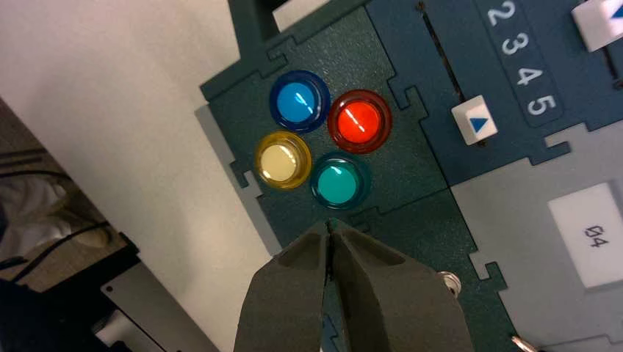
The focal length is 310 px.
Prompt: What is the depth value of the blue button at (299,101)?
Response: 16 cm.

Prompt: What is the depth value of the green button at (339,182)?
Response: 16 cm.

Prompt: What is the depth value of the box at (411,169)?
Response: 16 cm.

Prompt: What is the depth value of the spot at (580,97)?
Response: 14 cm.

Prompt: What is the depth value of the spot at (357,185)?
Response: 16 cm.

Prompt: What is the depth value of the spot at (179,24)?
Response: 26 cm.

